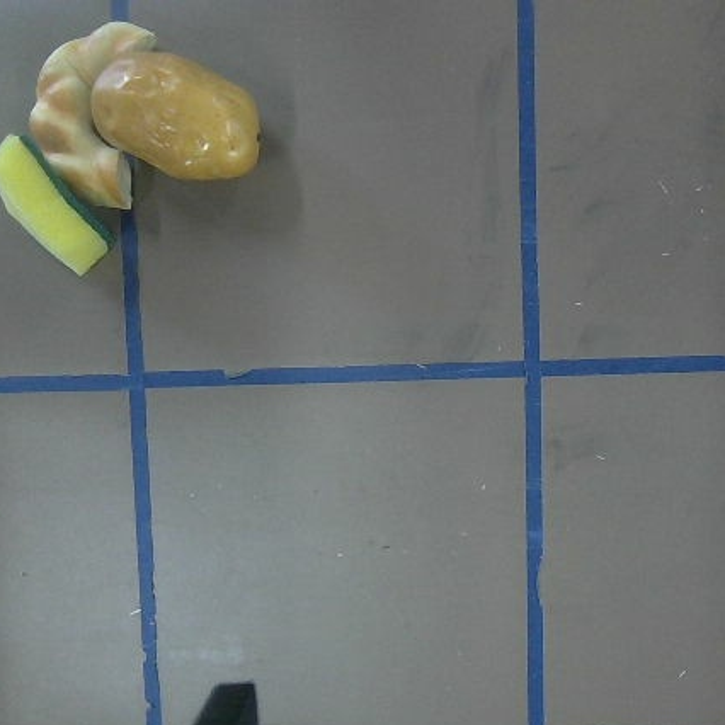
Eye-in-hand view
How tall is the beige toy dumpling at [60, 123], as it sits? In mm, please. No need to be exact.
30 millimeters.
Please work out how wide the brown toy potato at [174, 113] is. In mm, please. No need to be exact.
61 millimeters.
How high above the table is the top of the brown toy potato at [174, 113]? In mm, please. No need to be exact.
48 millimeters.
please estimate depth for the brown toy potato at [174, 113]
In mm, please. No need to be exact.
428 millimeters.
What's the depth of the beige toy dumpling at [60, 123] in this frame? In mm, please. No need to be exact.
446 millimeters.
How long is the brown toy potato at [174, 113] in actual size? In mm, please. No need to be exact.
96 millimeters.
